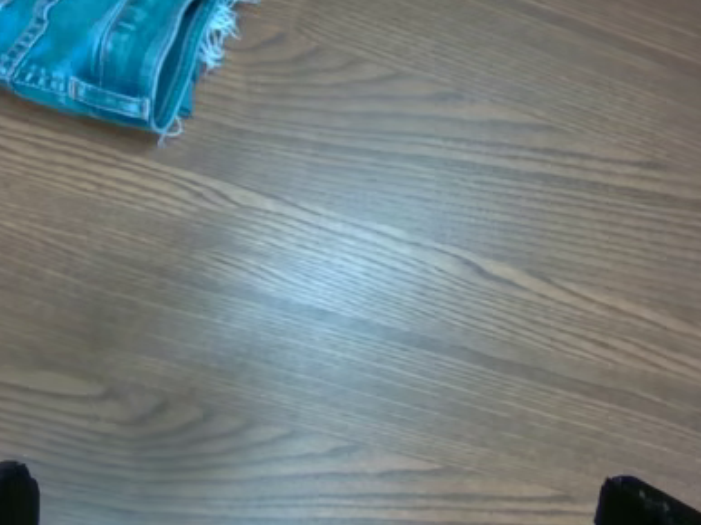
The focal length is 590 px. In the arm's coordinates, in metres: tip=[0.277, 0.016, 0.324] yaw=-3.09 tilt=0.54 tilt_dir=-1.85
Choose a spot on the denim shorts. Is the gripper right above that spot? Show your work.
Denim shorts: at (95, 33)
Spot straight below the gripper: (231, 356)
Error right in the image: about -0.085 m
Error up in the image: about 0.193 m
Image right, in the arm's axes = (cos(yaw), sin(yaw)) = (cos(-3.09), sin(-3.09)) = (-0.999, -0.052)
Image up, in the arm's axes = (-sin(yaw), cos(yaw)) = (0.052, -0.999)
Move = error right * image right + error up * image up = -0.085 * (-0.999, -0.052) + 0.193 * (0.052, -0.999) = (0.095, -0.188) m
New position = tip + move = (0.277, 0.016) + (0.095, -0.188) = (0.372, -0.172) m
Length of the move = sqrt(0.095^2 + (-0.188)^2) = 0.211 m
Lined up (within 0.02 m)? 0.211 >= 0.02, so no
